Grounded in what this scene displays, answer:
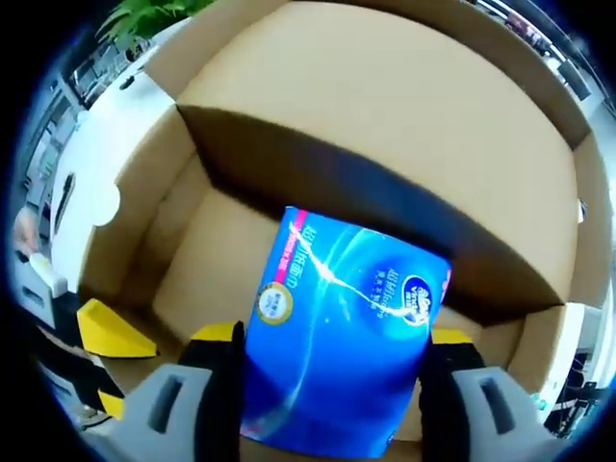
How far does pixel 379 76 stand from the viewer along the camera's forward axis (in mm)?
111

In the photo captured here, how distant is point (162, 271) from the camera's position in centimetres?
17.1

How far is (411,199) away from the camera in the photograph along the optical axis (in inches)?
4.14

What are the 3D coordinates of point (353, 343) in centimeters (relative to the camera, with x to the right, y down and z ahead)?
(1.4, 5.2, 8.6)

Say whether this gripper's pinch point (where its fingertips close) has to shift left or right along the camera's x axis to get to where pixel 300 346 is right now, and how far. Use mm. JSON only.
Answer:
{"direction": "left", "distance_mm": 23}

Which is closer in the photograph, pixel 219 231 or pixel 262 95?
pixel 262 95

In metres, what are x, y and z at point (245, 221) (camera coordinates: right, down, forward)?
(-0.079, -0.013, 0.190)

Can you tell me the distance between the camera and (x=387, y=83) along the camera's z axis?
110 mm

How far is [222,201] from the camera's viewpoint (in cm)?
19.7

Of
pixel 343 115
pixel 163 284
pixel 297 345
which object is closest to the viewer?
pixel 297 345

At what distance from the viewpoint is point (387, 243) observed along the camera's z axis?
0.335ft

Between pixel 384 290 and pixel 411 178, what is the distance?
0.058 metres

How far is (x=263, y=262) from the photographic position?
0.588ft

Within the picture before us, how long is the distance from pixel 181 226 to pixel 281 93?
177 millimetres

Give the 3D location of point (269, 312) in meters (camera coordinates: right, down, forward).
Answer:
(-0.026, 0.037, 0.088)

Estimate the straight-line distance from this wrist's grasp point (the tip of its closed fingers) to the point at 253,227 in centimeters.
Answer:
11.9

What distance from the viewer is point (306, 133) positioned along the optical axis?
0.104 m

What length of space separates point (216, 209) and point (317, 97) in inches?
6.04

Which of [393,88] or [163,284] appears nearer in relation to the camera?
[393,88]

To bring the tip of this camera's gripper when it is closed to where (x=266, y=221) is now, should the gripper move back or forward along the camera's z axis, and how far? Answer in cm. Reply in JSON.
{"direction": "forward", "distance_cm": 6.3}

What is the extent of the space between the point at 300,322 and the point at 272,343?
0.018 metres

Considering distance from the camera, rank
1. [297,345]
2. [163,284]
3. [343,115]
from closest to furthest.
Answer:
[297,345] → [343,115] → [163,284]

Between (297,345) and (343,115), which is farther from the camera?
(343,115)

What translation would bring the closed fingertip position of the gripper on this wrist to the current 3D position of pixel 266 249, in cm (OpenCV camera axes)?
(-6.6, -4.1, 5.5)

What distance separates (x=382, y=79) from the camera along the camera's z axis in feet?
0.364

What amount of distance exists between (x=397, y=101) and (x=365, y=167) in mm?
57

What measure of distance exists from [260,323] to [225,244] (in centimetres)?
12.2
